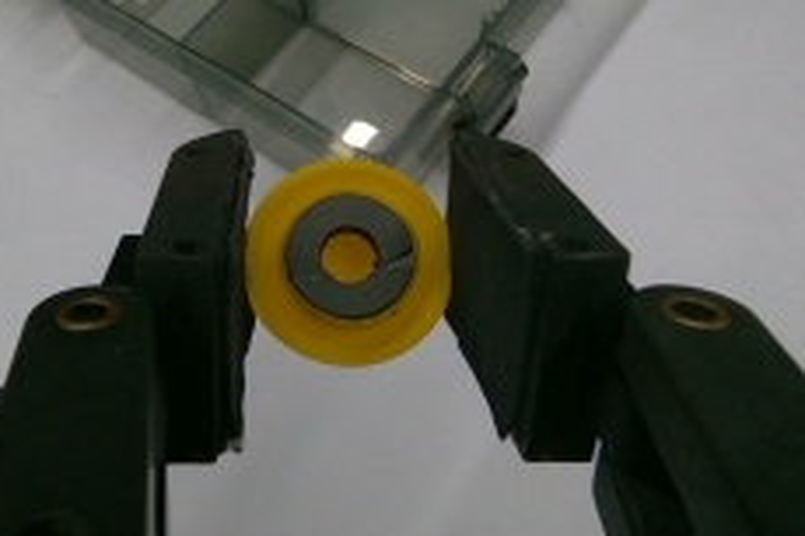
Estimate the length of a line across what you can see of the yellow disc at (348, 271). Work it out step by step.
Actual size: about 2.5 cm
Edges: (348, 162), (348, 366)
Size in pixels = 366 - 162 = 204 px
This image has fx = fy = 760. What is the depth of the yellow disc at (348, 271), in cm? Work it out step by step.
Depth = focal length * actual size / size in pixels = 760 * 2.5 / 204 = 9.3 cm
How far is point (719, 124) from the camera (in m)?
0.213
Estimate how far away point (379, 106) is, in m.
0.229
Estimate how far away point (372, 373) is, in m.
0.193
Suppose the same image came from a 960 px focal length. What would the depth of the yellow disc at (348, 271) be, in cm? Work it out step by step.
Depth = focal length * actual size / size in pixels = 960 * 2.5 / 204 = 11.8 cm
